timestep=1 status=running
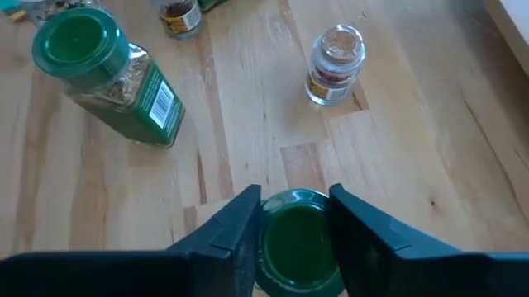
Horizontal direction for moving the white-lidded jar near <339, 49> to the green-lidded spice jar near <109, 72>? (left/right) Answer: left
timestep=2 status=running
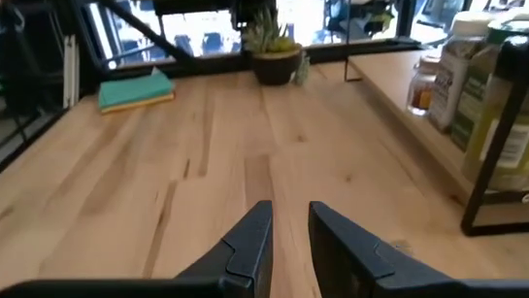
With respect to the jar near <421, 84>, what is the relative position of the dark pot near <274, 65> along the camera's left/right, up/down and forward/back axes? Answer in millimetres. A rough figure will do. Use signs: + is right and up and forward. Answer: (-156, 88, 224)
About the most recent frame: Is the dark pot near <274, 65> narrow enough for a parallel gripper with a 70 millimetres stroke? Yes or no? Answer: yes
